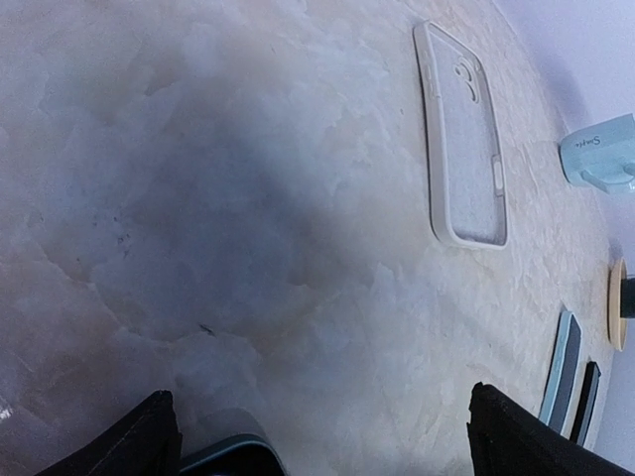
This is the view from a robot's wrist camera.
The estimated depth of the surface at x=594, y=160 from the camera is 12 in.
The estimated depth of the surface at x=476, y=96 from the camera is 9 in.
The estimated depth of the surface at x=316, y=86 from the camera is 6 in.
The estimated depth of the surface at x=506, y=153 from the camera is 10 in.
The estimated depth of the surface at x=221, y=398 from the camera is 4 in.
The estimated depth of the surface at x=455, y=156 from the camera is 8 in.
